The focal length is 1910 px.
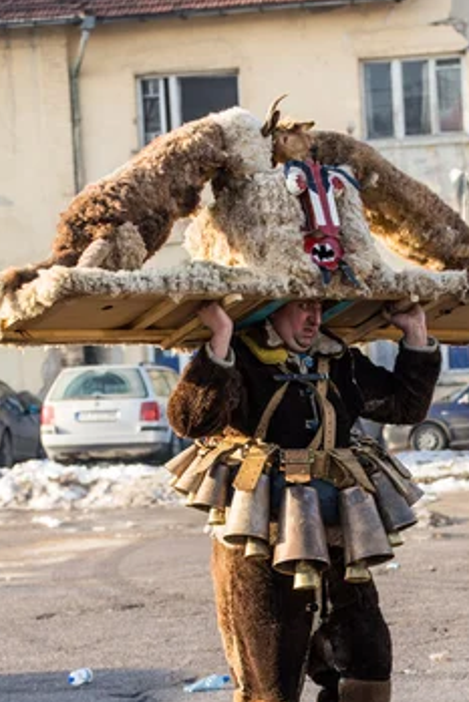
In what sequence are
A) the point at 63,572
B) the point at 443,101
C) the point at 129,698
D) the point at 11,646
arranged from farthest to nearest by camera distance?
the point at 443,101
the point at 63,572
the point at 11,646
the point at 129,698

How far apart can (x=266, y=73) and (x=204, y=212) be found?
29.4 m

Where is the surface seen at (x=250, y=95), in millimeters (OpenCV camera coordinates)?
(299, -4686, 35423)

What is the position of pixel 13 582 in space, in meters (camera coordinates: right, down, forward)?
(-1.80, 1.88, 15.50)

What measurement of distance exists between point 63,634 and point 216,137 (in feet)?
22.1

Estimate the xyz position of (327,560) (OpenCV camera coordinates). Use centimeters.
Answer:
(28, 63, 575)

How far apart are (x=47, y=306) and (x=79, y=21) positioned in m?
30.0

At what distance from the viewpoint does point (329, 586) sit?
5.99m

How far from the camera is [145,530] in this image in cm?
1987

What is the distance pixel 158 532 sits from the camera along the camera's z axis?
64.3ft

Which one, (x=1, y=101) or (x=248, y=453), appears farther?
(x=1, y=101)

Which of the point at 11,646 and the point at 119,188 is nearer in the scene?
the point at 119,188

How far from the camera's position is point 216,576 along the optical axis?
20.0ft

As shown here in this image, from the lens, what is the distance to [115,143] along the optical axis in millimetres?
35448

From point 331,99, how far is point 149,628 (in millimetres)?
23764

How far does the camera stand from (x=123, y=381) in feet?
91.0

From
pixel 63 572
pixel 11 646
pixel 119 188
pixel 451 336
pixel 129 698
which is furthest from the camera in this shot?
pixel 63 572

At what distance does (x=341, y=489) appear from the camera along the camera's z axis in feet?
19.6

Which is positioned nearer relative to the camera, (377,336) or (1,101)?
(377,336)

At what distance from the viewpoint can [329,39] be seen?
3512 cm

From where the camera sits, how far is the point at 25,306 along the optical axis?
215 inches

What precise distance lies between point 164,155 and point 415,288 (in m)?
0.94

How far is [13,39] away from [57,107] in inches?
58.1
